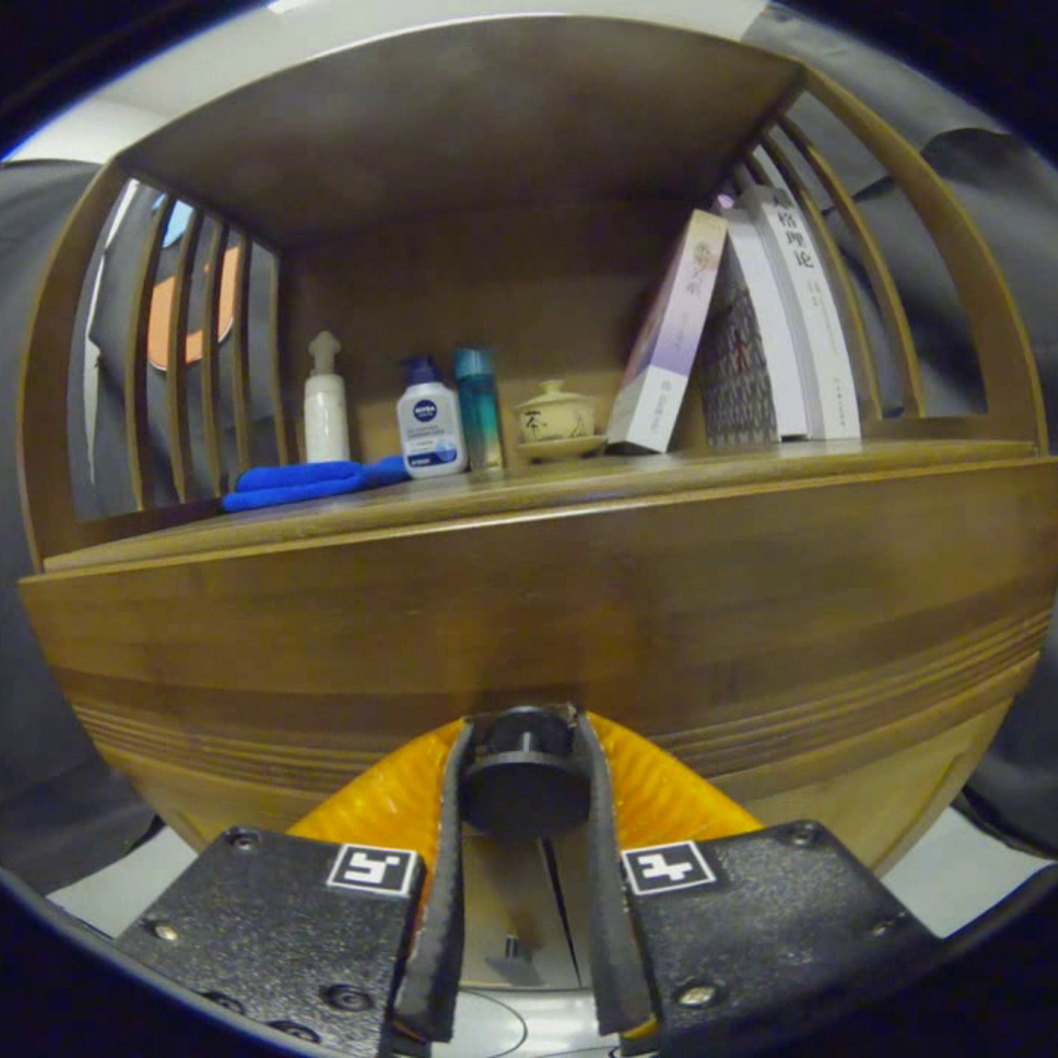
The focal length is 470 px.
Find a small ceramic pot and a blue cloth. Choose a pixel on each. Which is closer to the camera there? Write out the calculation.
Small ceramic pot: pixel (560, 413), depth ≈ 39.6 cm
Blue cloth: pixel (274, 487), depth ≈ 34.9 cm
Compare the depths: 34.9 < 39.6
Closer: blue cloth
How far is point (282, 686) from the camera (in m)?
0.144
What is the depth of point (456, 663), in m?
0.140
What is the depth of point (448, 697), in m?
0.142
